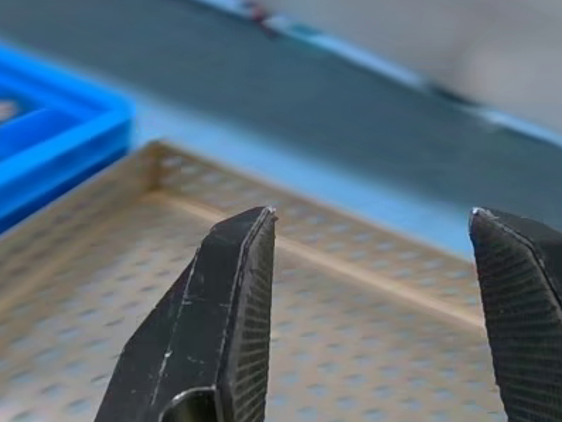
Between the surface at (91,112) and the surface at (191,337), the one lying at greater depth is the surface at (91,112).
Checking the surface at (77,156) against the surface at (358,81), the farther from the camera turns out to be the surface at (358,81).
The surface at (130,139) has a depth from the camera of 13.6 in.
